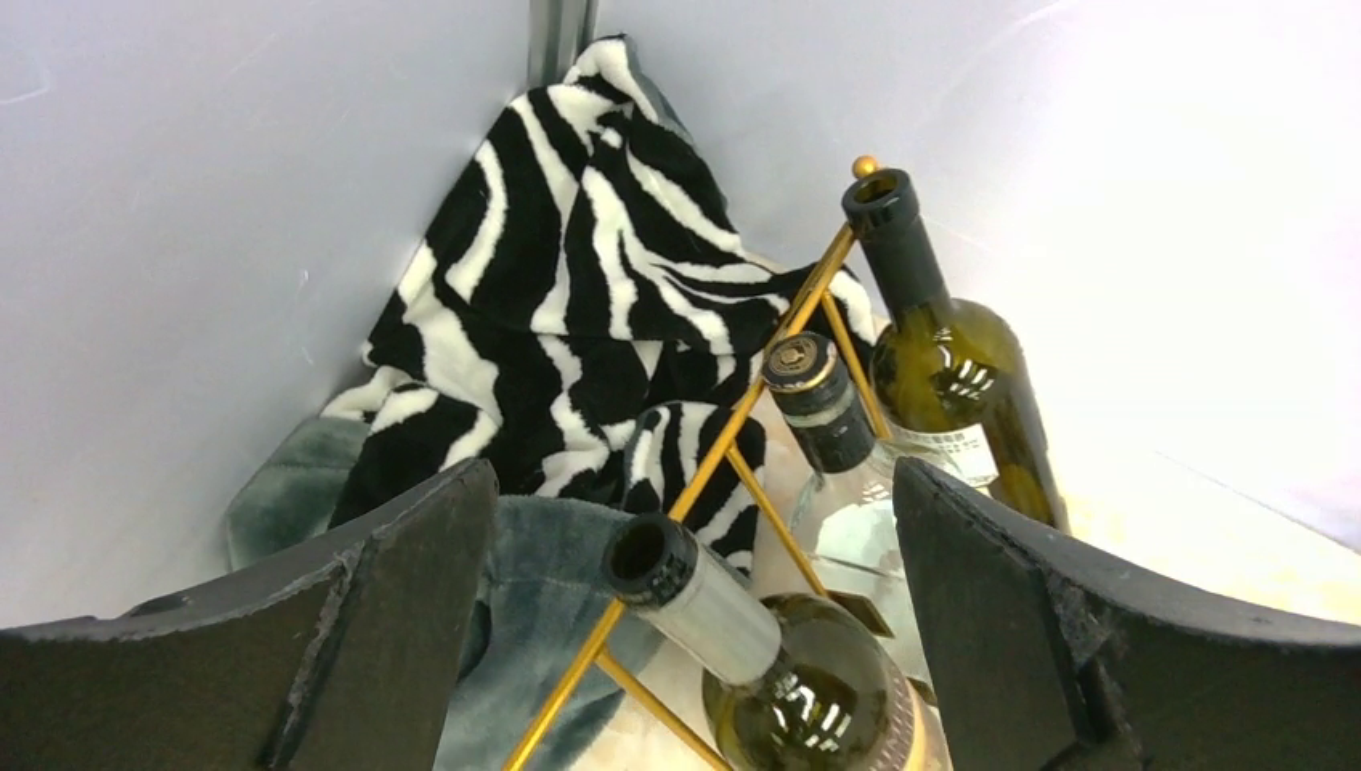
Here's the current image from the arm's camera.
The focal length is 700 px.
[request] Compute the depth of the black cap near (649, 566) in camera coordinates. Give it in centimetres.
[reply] Around 20.4 centimetres.
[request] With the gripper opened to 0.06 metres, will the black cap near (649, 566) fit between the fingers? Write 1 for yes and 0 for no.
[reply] 1
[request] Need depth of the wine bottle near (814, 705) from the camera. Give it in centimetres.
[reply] Around 24.3 centimetres.
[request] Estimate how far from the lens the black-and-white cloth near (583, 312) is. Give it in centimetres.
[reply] Around 41.2 centimetres.
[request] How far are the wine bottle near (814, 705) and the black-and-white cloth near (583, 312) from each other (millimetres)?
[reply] Around 254 millimetres.
